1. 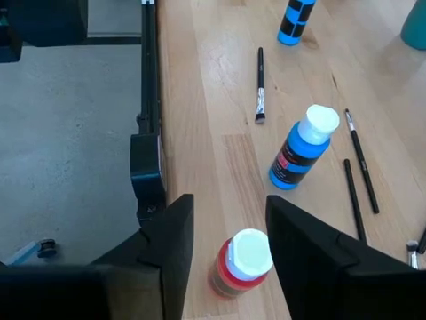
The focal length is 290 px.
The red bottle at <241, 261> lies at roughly 16.2 cm from the camera.
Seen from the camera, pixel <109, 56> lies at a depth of 158.8 cm.
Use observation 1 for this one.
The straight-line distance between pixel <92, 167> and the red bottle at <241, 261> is 119.2 cm.
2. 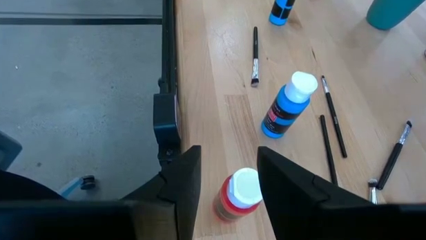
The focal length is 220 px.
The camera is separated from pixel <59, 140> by 114.5 cm.
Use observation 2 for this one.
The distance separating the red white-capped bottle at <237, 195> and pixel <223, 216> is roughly 7.3 cm.
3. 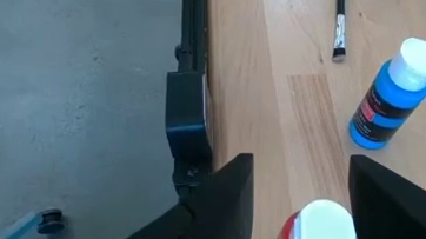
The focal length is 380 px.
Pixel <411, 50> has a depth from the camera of 21.1 cm.
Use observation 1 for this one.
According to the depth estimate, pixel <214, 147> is 32.3 cm from the camera.
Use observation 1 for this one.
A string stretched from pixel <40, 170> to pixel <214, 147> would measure 114.1 cm.
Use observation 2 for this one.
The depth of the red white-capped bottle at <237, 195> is 16.1 cm.
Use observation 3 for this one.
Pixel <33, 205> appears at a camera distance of 116.1 cm.
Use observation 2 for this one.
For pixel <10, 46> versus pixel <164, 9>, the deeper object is pixel <10, 46>.
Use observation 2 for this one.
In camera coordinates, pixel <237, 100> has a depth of 32.8 cm.
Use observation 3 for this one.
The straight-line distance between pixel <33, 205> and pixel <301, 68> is 104.8 cm.
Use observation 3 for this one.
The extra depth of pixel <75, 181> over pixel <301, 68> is 86.3 cm.
